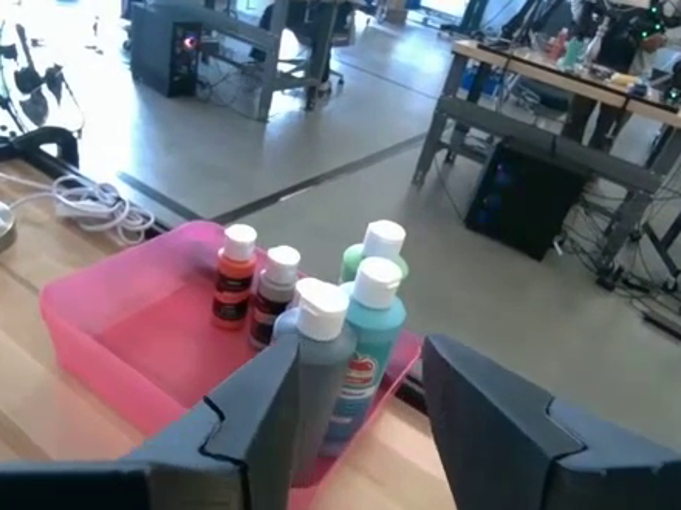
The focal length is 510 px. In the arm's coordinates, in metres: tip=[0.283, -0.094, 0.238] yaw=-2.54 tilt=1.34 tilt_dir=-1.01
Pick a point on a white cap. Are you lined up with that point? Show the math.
White cap: at (378, 275)
Going straight down, the gripper lands: below the image
Error right in the image ≈ 0.038 m
Error up in the image ≈ 0.176 m
Image right, in the arm's axes = (cos(yaw), sin(yaw)) = (cos(-2.54), sin(-2.54)) = (-0.824, -0.566)
Image up, in the arm's axes = (-sin(yaw), cos(yaw)) = (0.566, -0.824)
Move = error right × image right + error up × image up = 0.038 × (-0.824, -0.566) + 0.176 × (0.566, -0.824) = (0.068, -0.167) m
Target = tip + move = (0.283, -0.094) + (0.068, -0.167) = (0.351, -0.261) m
Length of the move = √(0.068² + (-0.167)²) = 0.180 m
Lined up (within 0.02 m)? 0.180 ≥ 0.02, so no
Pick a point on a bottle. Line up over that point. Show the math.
Bottle: at (378, 314)
Going straight down, the gripper lands: below the image
Error right in the image ≈ 0.043 m
Error up in the image ≈ 0.168 m
Image right, in the arm's axes = (cos(yaw), sin(yaw)) = (cos(-2.54), sin(-2.54)) = (-0.824, -0.566)
Image up, in the arm's axes = (-sin(yaw), cos(yaw)) = (0.566, -0.824)
Move = error right × image right + error up × image up = 0.043 × (-0.824, -0.566) + 0.168 × (0.566, -0.824) = (0.060, -0.163) m
Target = tip + move = (0.283, -0.094) + (0.060, -0.163) = (0.343, -0.257) m
Length of the move = √(0.060² + (-0.163)²) = 0.174 m
Lined up to begin with (within 0.02 m)? 0.174 ≥ 0.02, so no
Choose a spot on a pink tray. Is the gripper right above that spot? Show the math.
Pink tray: at (140, 346)
Going straight down, the gripper lands: below the image
Error right in the image ≈ -0.132 m
Error up in the image ≈ 0.246 m
Image right, in the arm's axes = (cos(yaw), sin(yaw)) = (cos(-2.54), sin(-2.54)) = (-0.824, -0.566)
Image up, in the arm's axes = (-sin(yaw), cos(yaw)) = (0.566, -0.824)
Move = error right × image right + error up × image up = -0.132 × (-0.824, -0.566) + 0.246 × (0.566, -0.824) = (0.248, -0.128) m
Target = tip + move = (0.283, -0.094) + (0.248, -0.128) = (0.531, -0.222) m
Length of the move = √(0.248² + (-0.128)²) = 0.279 m
Lined up (within 0.02 m)? 0.279 ≥ 0.02, so no
